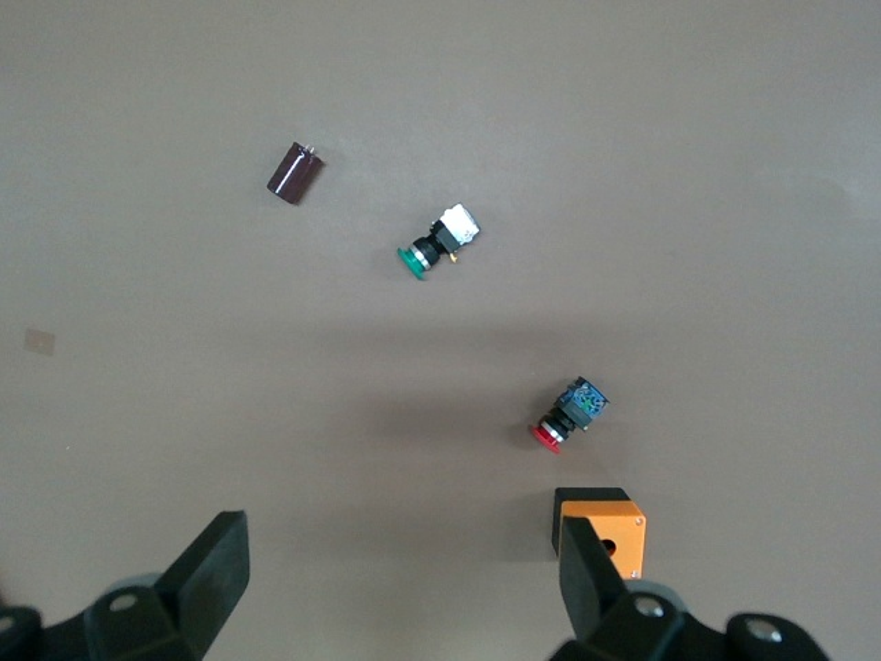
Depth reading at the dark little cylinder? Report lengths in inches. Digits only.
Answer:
19.5
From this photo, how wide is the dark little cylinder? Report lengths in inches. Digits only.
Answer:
1.3
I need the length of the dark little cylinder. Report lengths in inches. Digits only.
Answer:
2.1
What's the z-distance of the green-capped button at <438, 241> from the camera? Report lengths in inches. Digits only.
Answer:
20.0
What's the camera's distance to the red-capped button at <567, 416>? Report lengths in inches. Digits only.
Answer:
21.4
